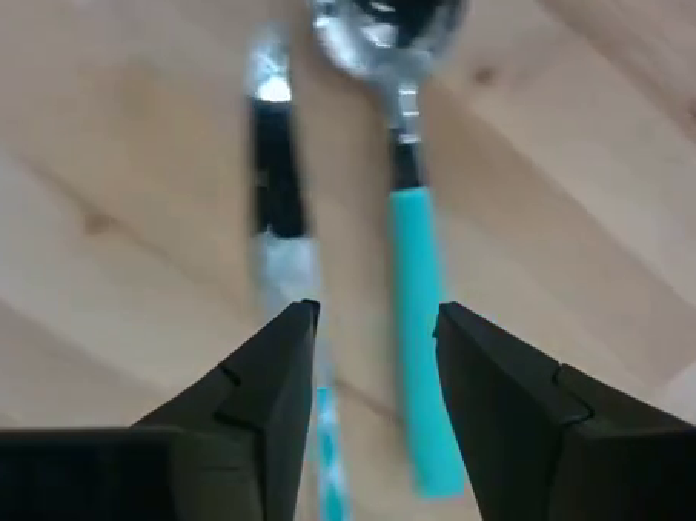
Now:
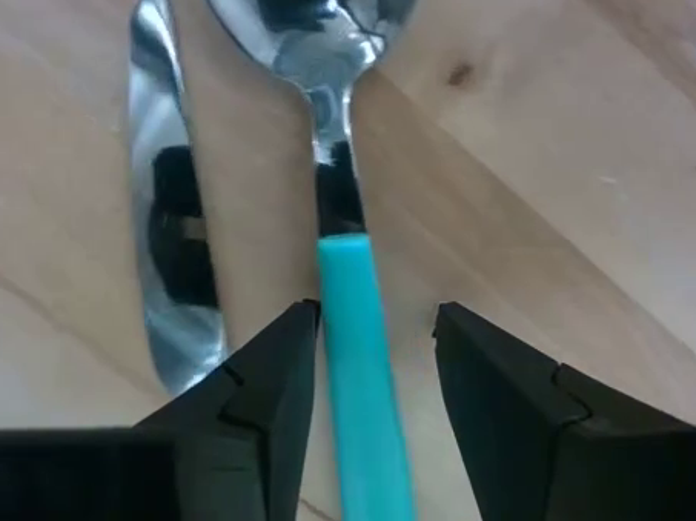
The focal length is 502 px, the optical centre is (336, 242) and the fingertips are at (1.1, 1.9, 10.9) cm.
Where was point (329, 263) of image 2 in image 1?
[398, 210]
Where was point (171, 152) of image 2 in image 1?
[275, 143]
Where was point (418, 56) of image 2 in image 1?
[454, 63]
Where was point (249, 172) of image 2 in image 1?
[336, 149]
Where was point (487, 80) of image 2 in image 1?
[504, 80]
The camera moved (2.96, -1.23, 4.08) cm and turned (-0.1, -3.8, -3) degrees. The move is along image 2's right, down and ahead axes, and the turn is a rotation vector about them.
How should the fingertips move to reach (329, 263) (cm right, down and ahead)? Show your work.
Match in image 1: (398, 210)
Lens distortion: small
Corrected for the turn = (398, 210) rotated by (0.1, 3.8, 3) degrees = (434, 213)
Parallax in x = 434 - 329 = 105 px
Pixels from centre = 434 - 336 = 98 px
Depth = (focal length × move right - pixels from centre × move ahead) / parallax = (502 × 2.96 - 98 × 4.08) / 105 = (1485.92 - 399.84) / 105 = 1086.08 / 105 = 10.3 cm
Right of the camera = (x - centre x) × depth / focal length = (329 - 336) × 10.3 / 502 = -0.1 cm
Down from the camera = (y - centre y) × depth / focal length = (263 - 242) × 10.3 / 502 = 0.4 cm
From the fingertips = (right, down, depth) - fingertips = (-0.1, 0.4, 10.3) - (1.1, 1.9, 10.9) = (-1.2, -1.5, -0.6) cm
If I closed now, would that point be between the fingertips? maybe
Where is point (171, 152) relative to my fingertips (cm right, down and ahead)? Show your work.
Match in image 1: (275, 143)
Lens distortion: small
Corrected for the turn = (275, 143) rotated by (0.1, 3.8, 3) degrees = (314, 140)
Parallax in x = 314 - 171 = 143 px
Pixels from centre = 314 - 336 = -22 px
Depth = (focal length × move right - pixels from centre × move ahead) / parallax = (502 × 2.96 - (-22) × 4.08) / 143 = (1485.92 - (-89.76)) / 143 = 1575.68 / 143 = 11.0 cm
Right of the camera = (x - centre x) × depth / focal length = (171 - 336) × 11.0 / 502 = -3.6 cm
Down from the camera = (y - centre y) × depth / focal length = (152 - 242) × 11.0 / 502 = -2.0 cm
From the fingertips = (right, down, depth) - fingertips = (-3.6, -2.0, 11.0) - (1.1, 1.9, 10.9) = (-4.7, -3.9, 0.1) cm
If I closed now, would that point be between the fingertips? no
